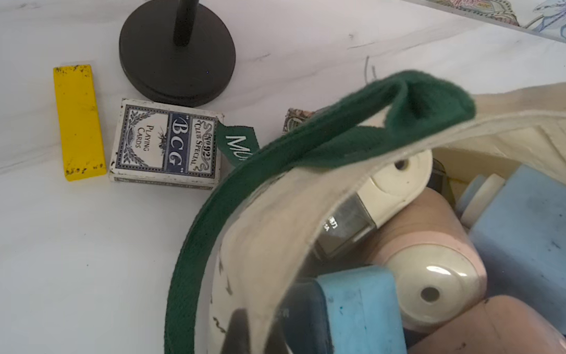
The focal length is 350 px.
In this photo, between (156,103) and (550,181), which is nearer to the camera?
(550,181)

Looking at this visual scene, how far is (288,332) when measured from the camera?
0.145m

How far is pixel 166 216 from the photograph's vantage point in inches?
11.35

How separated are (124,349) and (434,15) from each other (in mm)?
504

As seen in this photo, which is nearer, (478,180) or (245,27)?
(478,180)

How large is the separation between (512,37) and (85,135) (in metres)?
0.584

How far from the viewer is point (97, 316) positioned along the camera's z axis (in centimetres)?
25.5

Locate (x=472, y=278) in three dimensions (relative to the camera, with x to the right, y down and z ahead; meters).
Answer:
(0.087, 0.043, 0.177)

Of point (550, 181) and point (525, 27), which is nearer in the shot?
point (550, 181)

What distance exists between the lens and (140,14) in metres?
0.307

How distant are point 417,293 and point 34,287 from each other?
248 millimetres

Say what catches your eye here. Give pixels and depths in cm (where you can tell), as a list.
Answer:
- playing card deck [165, 144]: 28.5 cm
- green strap [188, 293]
- yellow bar [80, 123]: 27.0 cm
- black microphone stand [177, 49]: 30.9 cm

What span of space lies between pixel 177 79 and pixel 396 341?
0.823 feet

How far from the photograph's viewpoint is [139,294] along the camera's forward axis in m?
0.268

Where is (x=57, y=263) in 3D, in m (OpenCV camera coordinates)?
(-0.165, 0.058, 0.253)

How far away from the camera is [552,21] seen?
22.45 inches

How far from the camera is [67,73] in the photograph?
0.901 feet

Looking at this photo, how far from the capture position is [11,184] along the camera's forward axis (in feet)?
0.829
